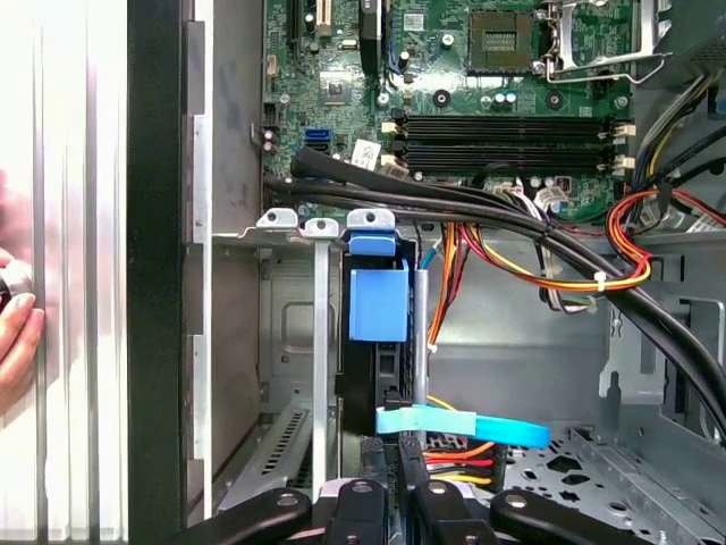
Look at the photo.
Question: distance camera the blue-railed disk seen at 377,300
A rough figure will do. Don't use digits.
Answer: One hundred sixty-three millimetres

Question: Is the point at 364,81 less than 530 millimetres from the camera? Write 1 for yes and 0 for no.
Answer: 1

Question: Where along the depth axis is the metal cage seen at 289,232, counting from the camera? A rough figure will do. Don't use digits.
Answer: One hundred seventy-eight millimetres

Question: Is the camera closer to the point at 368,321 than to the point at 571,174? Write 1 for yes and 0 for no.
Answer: 1

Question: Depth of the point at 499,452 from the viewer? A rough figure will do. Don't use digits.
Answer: One hundred seventy-four millimetres

